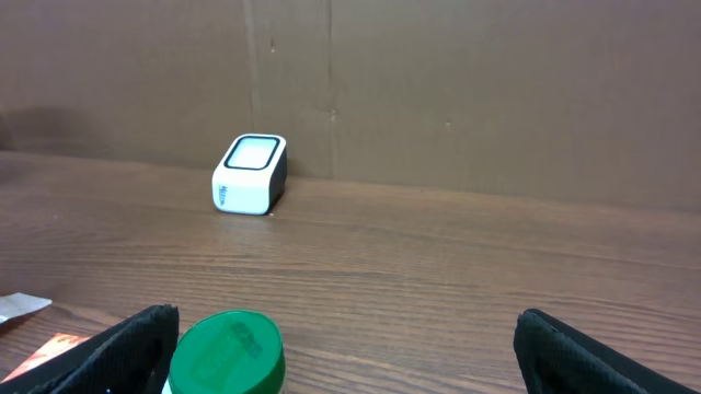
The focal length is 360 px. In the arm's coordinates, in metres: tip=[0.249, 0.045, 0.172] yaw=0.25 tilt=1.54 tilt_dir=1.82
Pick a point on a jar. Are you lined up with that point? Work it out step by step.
Jar: at (228, 356)
Where the gripper would land if lowered vertically: below the picture
Error right in the picture ~ -0.069 m
Error up in the picture ~ 0.073 m
Picture right, in the arm's axes = (cos(yaw), sin(yaw)) = (cos(0.25), sin(0.25)) = (0.969, 0.247)
Picture up, in the arm's axes = (-sin(yaw), cos(yaw)) = (-0.247, 0.969)
Move = error right * picture right + error up * picture up = -0.069 * (0.969, 0.247) + 0.073 * (-0.247, 0.969) = (-0.085, 0.054) m
New position = tip + move = (0.249, 0.045) + (-0.085, 0.054) = (0.164, 0.099) m
Length of the move = sqrt((-0.085)**2 + 0.054**2) = 0.101 m
Lined up (within 0.02 m)? 0.101 >= 0.02, so no
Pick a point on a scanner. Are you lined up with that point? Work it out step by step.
Scanner: at (251, 173)
Where the gripper would land if lowered vertically: below the picture
Error right in the picture ~ -0.142 m
Error up in the picture ~ 0.405 m
Picture right, in the arm's axes = (cos(yaw), sin(yaw)) = (cos(0.25), sin(0.25)) = (0.969, 0.247)
Picture up, in the arm's axes = (-sin(yaw), cos(yaw)) = (-0.247, 0.969)
Move = error right * picture right + error up * picture up = -0.142 * (0.969, 0.247) + 0.405 * (-0.247, 0.969) = (-0.238, 0.357) m
New position = tip + move = (0.249, 0.045) + (-0.238, 0.357) = (0.011, 0.402) m
Length of the move = sqrt((-0.238)**2 + 0.357**2) = 0.429 m
Lined up (within 0.02 m)? 0.429 >= 0.02, so no
